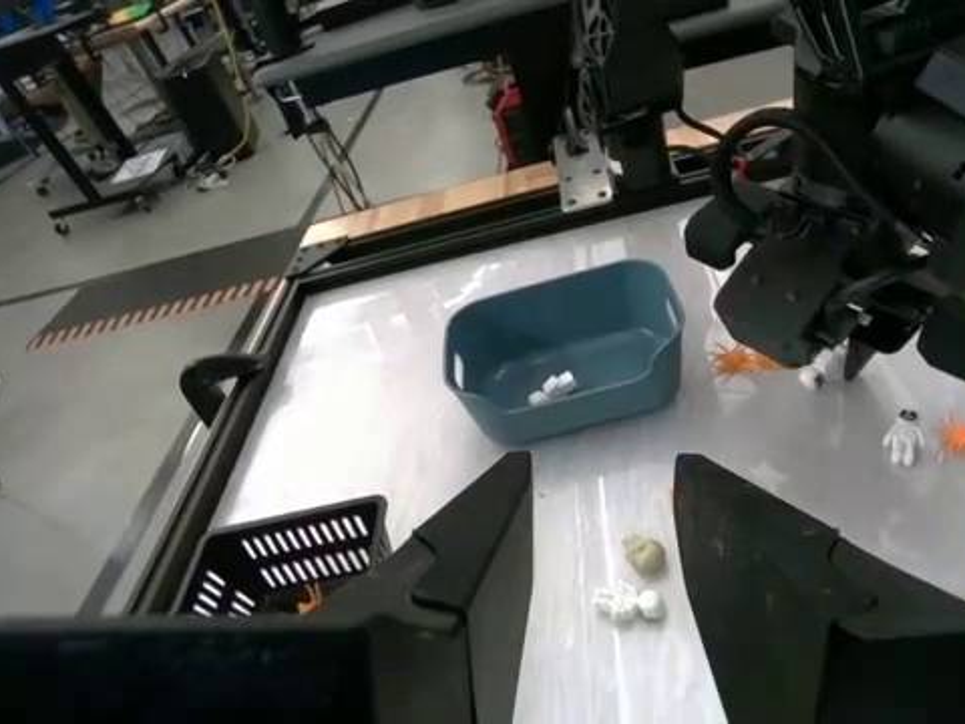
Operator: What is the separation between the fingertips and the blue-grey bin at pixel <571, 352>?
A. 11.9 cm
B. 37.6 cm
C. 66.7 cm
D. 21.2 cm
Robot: B.
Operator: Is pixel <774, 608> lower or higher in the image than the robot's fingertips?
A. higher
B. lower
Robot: B.
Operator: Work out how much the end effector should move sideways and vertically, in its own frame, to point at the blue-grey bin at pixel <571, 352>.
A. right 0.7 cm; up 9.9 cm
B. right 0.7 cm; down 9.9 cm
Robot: B.
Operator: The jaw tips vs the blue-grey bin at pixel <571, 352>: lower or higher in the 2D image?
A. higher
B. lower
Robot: B.
